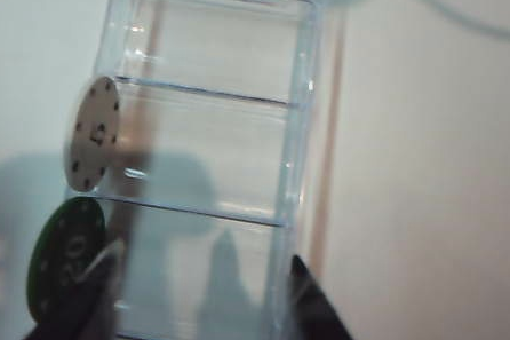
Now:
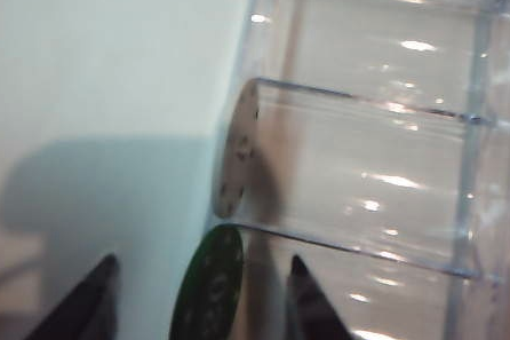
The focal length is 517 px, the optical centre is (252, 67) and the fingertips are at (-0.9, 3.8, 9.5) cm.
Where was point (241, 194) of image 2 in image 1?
[103, 172]
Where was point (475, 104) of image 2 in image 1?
[294, 93]
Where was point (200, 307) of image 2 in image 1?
[57, 260]
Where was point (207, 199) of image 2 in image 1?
[63, 176]
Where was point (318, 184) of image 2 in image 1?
[171, 162]
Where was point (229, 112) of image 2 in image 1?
[78, 103]
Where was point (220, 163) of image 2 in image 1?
[69, 144]
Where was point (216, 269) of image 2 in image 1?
[73, 231]
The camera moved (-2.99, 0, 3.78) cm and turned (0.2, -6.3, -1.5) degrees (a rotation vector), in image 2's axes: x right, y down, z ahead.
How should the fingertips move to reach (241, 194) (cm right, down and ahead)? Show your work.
Match in image 1: (103, 172)
Lens distortion: small
Without the rotation = (103, 172) rotated by (-0.2, 6.3, 1.5) degrees = (160, 168)
Shift in x = 160 − 241 = -81 px
Pixels from centre = 160 − 252 = -92 px
Depth = (focal length × move right − pixels from centre × move ahead) / shift = (517 × (-2.99) − (-92) × 3.78) / (-81) = (-1545.83 − (-347.76)) / (-81) = -1198.07 / (-81) = 14.8 cm
Right of the camera = (x − centre x) × depth / focal length = (241 − 252) × 14.8 / 517 = -0.3 cm
Down from the camera = (y − centre y) × depth / focal length = (194 − 67) × 14.8 / 517 = 3.6 cm
Offset = (right, down, depth) − fingertips = (-0.3, 3.6, 14.8) − (-0.9, 3.8, 9.5) = (0.6, -0.2, 5.3) cm
Between the fingers? no
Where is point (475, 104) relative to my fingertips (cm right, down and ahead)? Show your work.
Match in image 1: (294, 93)
Lens distortion: small
Without the rotation = (294, 93) rotated by (-0.2, 6.3, 1.5) degrees = (351, 97)
Shift in x = 351 − 475 = -124 px
Pixels from centre = 351 − 252 = 99 px
Depth = (focal length × move right − pixels from centre × move ahead) / shift = (517 × (-2.99) − 99 × 3.78) / (-124) = (-1545.83 − 374.22) / (-124) = -1920.05 / (-124) = 15.5 cm
Right of the camera = (x − centre x) × depth / focal length = (475 − 252) × 15.5 / 517 = 6.7 cm
Down from the camera = (y − centre y) × depth / focal length = (104 − 67) × 15.5 / 517 = 1.1 cm
Offset = (right, down, depth) − fingertips = (6.7, 1.1, 15.5) − (-0.9, 3.8, 9.5) = (7.6, -2.7, 6.0) cm
Between the fingers? no
